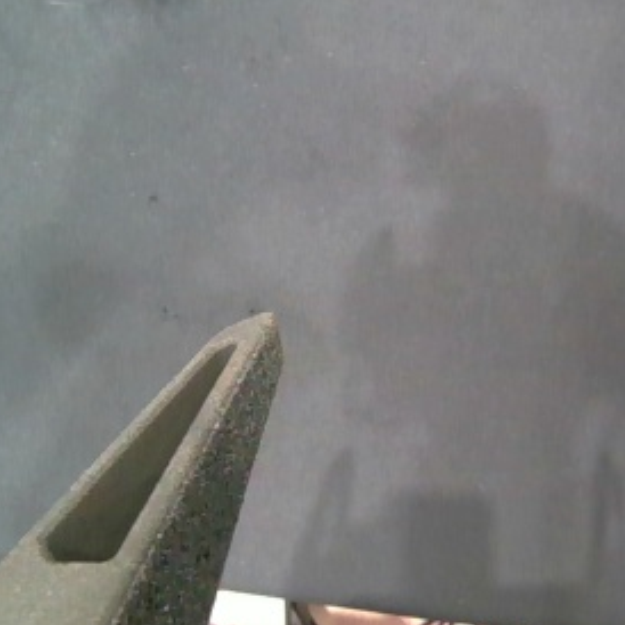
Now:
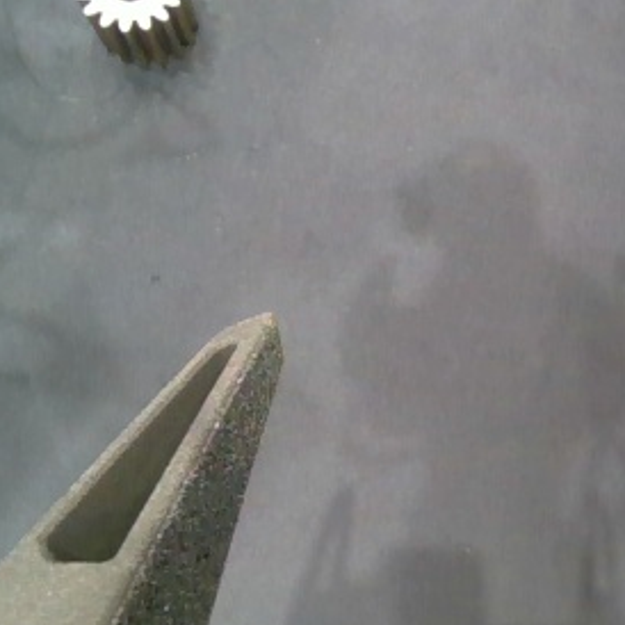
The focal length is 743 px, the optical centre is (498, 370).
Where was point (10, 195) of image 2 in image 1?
out of view
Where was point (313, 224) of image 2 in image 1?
[319, 143]
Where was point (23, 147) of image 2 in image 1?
[10, 54]
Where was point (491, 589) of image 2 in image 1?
[502, 526]
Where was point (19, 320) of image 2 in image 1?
[10, 239]
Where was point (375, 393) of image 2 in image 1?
[384, 322]
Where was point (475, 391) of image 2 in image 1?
[489, 322]
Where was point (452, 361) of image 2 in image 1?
[465, 290]
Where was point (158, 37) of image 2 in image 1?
out of view
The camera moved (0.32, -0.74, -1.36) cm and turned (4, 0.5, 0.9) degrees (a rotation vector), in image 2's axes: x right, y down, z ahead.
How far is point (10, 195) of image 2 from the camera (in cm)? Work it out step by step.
Match in image 1: out of view, so can't triangulate
Estimated depth ≈ 30.5 cm
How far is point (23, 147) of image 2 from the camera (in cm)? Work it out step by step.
Match in image 1: (10, 54)
Lens distortion: small
Without the rotation = (10, 54) rotated by (-4, -0.5, -0.9) degrees = (9, 119)
Shift in y = 119 − 147 = -28 px
Pixels from centre = 119 − 370 = -251 px
Depth = (focal length × move down − pixels from centre × move ahead) ÷ shift = (743 × (-0.74) − (-251) × (-1.36)) ÷ (-28) = (-549.82 − 341.36) ÷ (-28) = -891.18 ÷ (-28) = 31.8 cm
